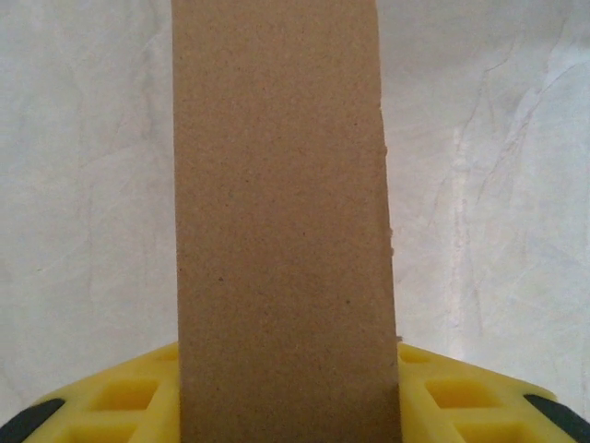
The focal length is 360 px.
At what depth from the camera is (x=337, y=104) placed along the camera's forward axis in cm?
7.0

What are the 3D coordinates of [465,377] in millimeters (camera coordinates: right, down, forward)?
(34, 30, 70)

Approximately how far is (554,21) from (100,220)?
0.303 metres

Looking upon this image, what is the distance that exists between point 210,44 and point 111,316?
0.583 ft

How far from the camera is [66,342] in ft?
0.653

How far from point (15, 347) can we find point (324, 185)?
217mm

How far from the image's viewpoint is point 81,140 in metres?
0.208

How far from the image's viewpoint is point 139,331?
201 millimetres

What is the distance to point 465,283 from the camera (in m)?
0.211

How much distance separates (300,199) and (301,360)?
1.19 inches

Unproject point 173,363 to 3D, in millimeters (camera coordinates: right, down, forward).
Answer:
(-25, 30, 77)

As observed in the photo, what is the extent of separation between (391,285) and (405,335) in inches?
6.07

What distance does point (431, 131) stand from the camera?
217 mm

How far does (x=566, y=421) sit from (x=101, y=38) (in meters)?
0.262

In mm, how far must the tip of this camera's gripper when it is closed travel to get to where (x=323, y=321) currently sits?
30

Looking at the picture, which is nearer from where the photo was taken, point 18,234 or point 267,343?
point 267,343

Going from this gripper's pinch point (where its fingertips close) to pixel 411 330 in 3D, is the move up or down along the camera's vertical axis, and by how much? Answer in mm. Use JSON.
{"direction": "down", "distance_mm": 27}

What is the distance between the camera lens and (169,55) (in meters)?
0.214

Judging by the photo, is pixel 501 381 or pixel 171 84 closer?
pixel 501 381

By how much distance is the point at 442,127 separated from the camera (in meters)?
0.218

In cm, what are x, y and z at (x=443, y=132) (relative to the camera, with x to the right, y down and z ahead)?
(9.3, -5.4, 21.7)

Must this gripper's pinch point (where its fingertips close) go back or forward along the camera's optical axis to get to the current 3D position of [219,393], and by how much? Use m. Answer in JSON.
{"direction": "back", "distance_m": 0.026}

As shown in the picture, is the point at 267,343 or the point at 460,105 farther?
the point at 460,105

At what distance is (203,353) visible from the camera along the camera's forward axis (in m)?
0.067

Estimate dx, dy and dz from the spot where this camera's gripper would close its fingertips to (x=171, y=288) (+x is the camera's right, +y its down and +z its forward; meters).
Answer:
(-0.067, 0.002, 0.111)
